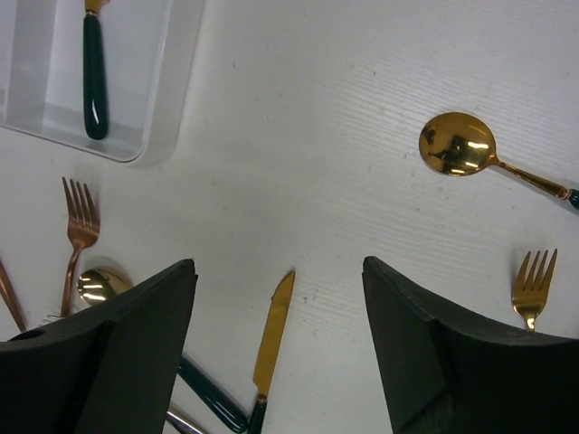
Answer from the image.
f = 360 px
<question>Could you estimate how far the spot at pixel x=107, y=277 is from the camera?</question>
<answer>~28.1 cm</answer>
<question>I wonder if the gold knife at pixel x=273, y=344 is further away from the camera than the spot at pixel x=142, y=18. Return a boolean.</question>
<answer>True</answer>
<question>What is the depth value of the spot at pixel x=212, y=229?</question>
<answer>~27.5 cm</answer>
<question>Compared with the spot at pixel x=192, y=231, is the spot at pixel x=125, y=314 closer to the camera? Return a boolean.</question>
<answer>True</answer>
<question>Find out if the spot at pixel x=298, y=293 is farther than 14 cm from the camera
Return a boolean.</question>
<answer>True</answer>
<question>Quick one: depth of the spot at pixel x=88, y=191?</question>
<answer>~27.7 cm</answer>
